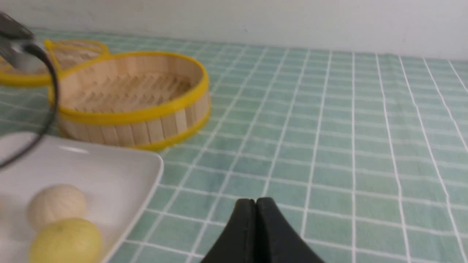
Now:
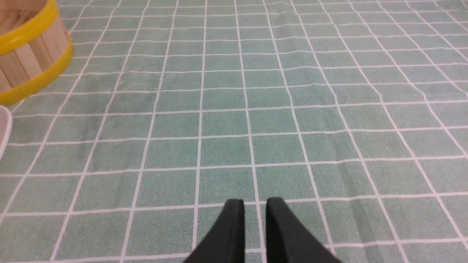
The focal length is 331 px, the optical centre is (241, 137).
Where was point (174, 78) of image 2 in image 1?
[289, 149]
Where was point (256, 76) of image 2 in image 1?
[366, 160]
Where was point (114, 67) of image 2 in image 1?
[240, 131]
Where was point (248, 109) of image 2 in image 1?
[354, 192]
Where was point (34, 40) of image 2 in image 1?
[188, 106]
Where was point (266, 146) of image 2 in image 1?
[369, 233]
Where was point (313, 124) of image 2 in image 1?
[421, 221]
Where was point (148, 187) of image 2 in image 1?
hidden
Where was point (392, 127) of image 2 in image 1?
out of view
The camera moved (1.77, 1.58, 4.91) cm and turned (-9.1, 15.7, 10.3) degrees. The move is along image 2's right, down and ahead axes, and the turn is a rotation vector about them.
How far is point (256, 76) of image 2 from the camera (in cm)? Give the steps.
Same point in image 1: (366, 160)
Lens distortion: small
With the camera's turn undone = (366, 160) rotated by (9.1, -15.7, -10.3) degrees = (268, 94)
Parallax in y = 94 - 76 = 18 px
Pixels from centre = 94 - 137 = -43 px
Depth = (focal length * move down - pixels from centre * move ahead) / parallax = (331 * 1.58 - (-43) * 4.91) / 18 = (522.98 - (-211.13)) / 18 = 734.11 / 18 = 40.8 cm
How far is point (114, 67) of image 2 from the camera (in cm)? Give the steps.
Same point in image 1: (240, 131)
Lens distortion: small
With the camera's turn undone = (240, 131) rotated by (9.1, -15.7, -10.3) degrees = (140, 85)
Parallax in x = 140 - 114 = 26 px
Pixels from centre = 140 - 241 = -101 px
Depth = (focal length * move right - pixels from centre * move ahead) / parallax = (331 * 1.77 - (-101) * 4.91) / 26 = (585.87 - (-495.91)) / 26 = 1081.78 / 26 = 41.6 cm
